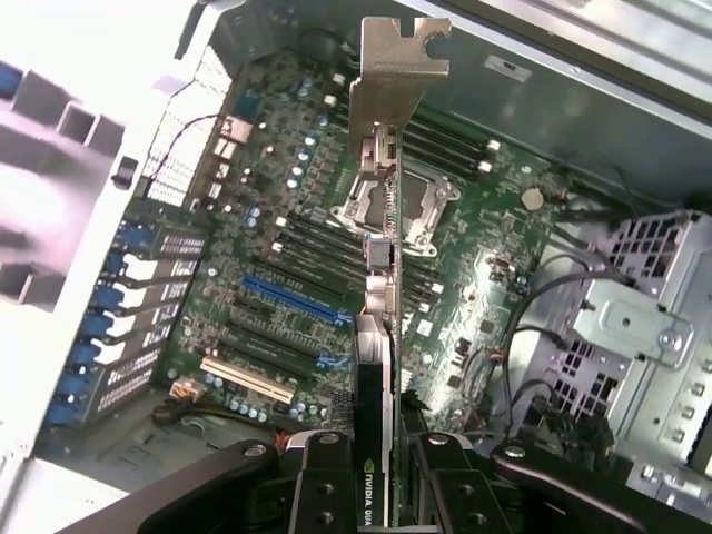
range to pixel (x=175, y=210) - 347 millimeters.
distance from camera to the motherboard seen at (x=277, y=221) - 377 millimeters.
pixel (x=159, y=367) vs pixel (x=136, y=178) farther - Pixel (x=159, y=367).
